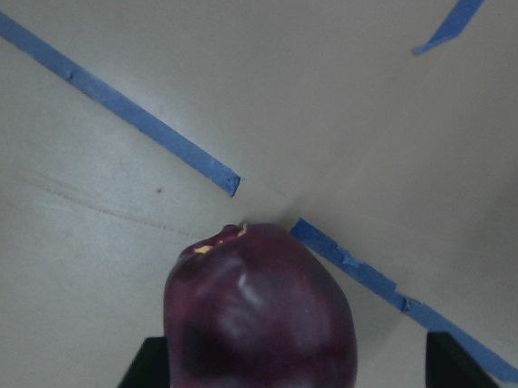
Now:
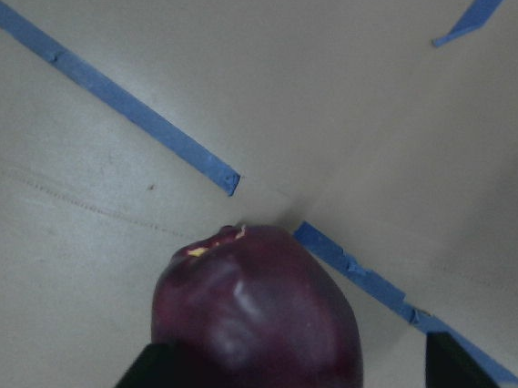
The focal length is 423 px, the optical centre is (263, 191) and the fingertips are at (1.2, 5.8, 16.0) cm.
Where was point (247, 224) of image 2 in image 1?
[248, 223]
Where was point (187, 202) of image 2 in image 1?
[192, 203]
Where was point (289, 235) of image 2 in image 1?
[286, 231]
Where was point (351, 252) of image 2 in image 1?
[345, 246]
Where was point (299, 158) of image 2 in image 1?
[293, 160]
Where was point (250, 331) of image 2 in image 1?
[254, 318]
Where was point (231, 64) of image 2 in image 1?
[230, 76]
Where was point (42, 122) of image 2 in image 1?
[59, 134]
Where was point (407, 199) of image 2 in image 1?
[396, 195]
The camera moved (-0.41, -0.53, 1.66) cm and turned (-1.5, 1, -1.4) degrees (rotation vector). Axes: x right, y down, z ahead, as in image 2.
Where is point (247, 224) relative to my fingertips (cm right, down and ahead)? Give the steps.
In image 1: (248, 223)
Lens distortion: small
Corrected for the turn = (248, 223) rotated by (1.5, -1, 1.4) degrees = (240, 211)
Shift in y = 211 − 224 = -13 px
Pixels from centre = 211 − 191 = 20 px
Depth = (focal length × move down − pixels from centre × move ahead) / shift = (423 × (-0.53) − 20 × 1.66) / (-13) = (-224.19 − 33.2) / (-13) = -257.39 / (-13) = 19.8 cm
Right of the camera = (x − centre x) × depth / focal length = (247 − 263) × 19.8 / 423 = -0.7 cm
Down from the camera = (y − centre y) × depth / focal length = (224 − 191) × 19.8 / 423 = 1.5 cm
Offset = (right, down, depth) − fingertips = (-0.7, 1.5, 19.8) − (1.2, 5.8, 16.0) = (-1.9, -4.3, 3.8) cm
Between the fingers? no
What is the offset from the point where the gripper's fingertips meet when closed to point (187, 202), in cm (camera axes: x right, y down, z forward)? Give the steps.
In image 1: (192, 203)
Lens distortion: small
Corrected for the turn = (192, 203) rotated by (1.5, -1, 1.4) degrees = (184, 190)
Shift in y = 190 − 202 = -12 px
Pixels from centre = 190 − 191 = -1 px
Depth = (focal length × move down − pixels from centre × move ahead) / shift = (423 × (-0.53) − (-1) × 1.66) / (-12) = (-224.19 − (-1.66)) / (-12) = -222.53 / (-12) = 18.5 cm
Right of the camera = (x − centre x) × depth / focal length = (187 − 263) × 18.5 / 423 = -3.3 cm
Down from the camera = (y − centre y) × depth / focal length = (202 − 191) × 18.5 / 423 = 0.5 cm
Offset = (right, down, depth) − fingertips = (-3.3, 0.5, 18.5) − (1.2, 5.8, 16.0) = (-4.5, -5.3, 2.5) cm
Between the fingers? no
